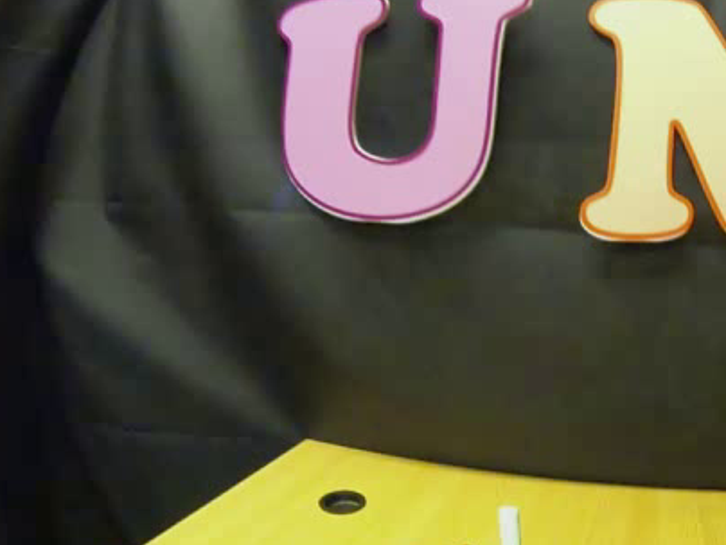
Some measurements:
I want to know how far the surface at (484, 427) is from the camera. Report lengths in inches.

The camera is 24.6 in from the surface at (484, 427).

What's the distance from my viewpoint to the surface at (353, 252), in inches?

Depth: 25.5 in.

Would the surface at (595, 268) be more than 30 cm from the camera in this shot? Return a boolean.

True

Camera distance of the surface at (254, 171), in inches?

27.0 in from the camera.

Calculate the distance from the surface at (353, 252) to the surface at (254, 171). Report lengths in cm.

Close to 17.2 cm.

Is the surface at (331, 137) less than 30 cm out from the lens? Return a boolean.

False

